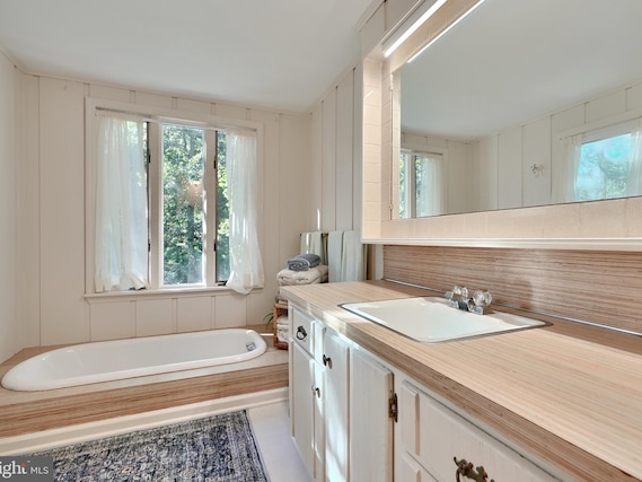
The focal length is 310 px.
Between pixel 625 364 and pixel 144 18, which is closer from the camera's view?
pixel 625 364

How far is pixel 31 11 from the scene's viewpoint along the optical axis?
1818 mm

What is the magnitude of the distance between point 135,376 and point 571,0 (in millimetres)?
2640

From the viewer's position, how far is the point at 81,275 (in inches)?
104

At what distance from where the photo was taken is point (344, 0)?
1.65 m

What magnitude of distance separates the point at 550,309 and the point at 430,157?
0.84m

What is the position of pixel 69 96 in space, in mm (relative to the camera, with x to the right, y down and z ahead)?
(-1972, -1138, 2579)

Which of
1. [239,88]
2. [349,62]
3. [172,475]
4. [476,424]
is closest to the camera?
[476,424]

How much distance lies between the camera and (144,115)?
2.74 metres

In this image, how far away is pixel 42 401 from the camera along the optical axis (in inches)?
70.3

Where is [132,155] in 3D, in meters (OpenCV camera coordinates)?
(-1.55, -0.71, 2.68)

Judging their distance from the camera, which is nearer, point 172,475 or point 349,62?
point 172,475

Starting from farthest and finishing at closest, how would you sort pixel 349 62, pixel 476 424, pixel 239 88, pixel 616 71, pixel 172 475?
1. pixel 239 88
2. pixel 349 62
3. pixel 172 475
4. pixel 616 71
5. pixel 476 424

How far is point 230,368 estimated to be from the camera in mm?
2123

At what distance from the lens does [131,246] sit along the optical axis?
268cm

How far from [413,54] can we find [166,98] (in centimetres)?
225

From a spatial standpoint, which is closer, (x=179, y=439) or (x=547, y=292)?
(x=547, y=292)

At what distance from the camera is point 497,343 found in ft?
2.35

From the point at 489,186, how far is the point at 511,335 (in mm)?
614

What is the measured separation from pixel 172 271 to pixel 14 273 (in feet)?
3.35

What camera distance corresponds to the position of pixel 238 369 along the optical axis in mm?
2109

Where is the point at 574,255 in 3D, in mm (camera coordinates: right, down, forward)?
(709, 41, 841)

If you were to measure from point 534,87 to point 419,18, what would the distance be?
2.18 ft
